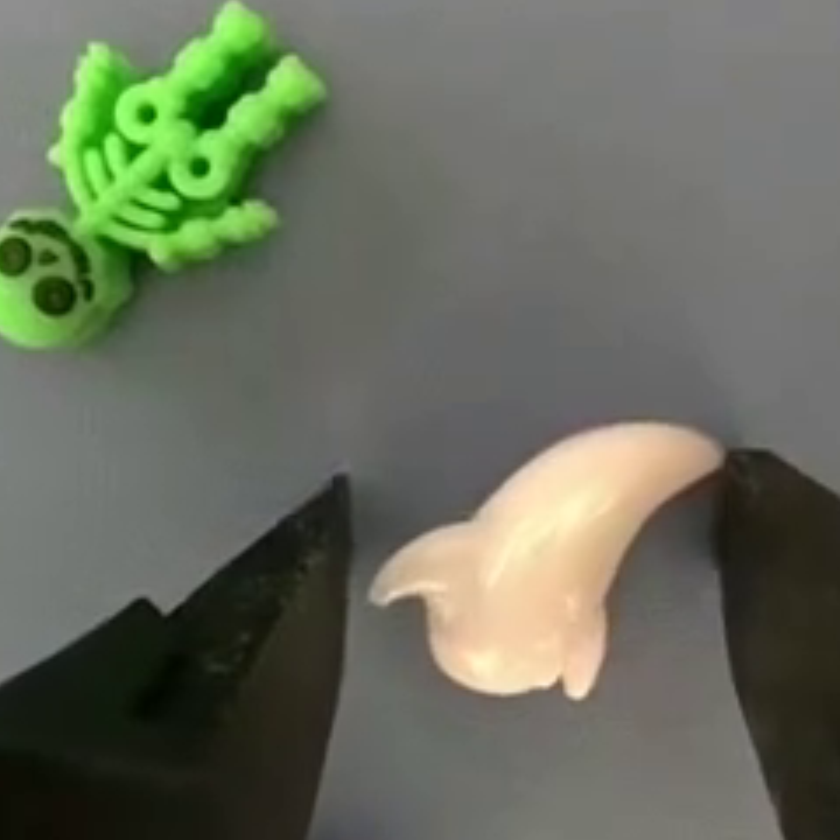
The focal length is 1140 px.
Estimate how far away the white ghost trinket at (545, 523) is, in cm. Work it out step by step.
Real size ≈ 2.6 cm
Opposite edges: (456, 679), (601, 427)
Apparent size = sqrt((601 - 456)^2 + (679 - 427)^2) = 291 px
Distance from the camera = focal length * real size / apparent size = 1140 * 2.6 / 291 = 10.2 cm
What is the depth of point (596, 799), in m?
0.11
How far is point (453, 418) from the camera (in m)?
0.11
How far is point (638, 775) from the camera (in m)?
0.11
